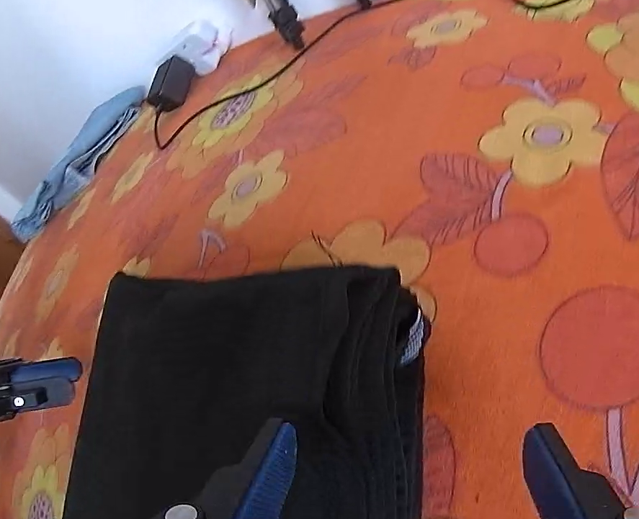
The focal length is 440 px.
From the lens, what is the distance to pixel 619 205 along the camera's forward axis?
162 mm

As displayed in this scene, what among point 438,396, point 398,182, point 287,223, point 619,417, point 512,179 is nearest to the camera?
point 619,417

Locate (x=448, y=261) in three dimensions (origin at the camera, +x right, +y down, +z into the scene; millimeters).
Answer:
(57, 0, 192)

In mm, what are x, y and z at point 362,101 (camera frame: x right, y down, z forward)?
(27, -116, 310)

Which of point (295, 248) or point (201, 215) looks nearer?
point (295, 248)

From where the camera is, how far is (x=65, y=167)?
59.6cm

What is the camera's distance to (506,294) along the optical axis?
0.169 meters

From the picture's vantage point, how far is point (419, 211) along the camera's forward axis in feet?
0.718

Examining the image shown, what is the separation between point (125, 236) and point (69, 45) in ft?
1.857

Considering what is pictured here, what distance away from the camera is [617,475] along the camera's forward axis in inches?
4.25

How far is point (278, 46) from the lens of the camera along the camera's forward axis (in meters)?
0.487

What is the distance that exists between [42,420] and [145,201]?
228 millimetres

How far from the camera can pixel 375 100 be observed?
0.302 m

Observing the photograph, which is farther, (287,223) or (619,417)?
(287,223)

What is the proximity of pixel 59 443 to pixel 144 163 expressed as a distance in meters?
0.323

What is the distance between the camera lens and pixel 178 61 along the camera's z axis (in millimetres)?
538

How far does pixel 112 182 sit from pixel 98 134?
6.81 inches

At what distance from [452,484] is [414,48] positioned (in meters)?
0.313

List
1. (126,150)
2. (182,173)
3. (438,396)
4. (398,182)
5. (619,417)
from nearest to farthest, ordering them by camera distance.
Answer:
1. (619,417)
2. (438,396)
3. (398,182)
4. (182,173)
5. (126,150)

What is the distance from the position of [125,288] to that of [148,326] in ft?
0.154

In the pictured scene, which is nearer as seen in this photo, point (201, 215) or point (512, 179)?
point (512, 179)

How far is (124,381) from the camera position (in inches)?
9.57

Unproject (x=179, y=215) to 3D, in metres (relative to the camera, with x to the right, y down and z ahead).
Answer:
(-0.116, -0.038, 0.356)
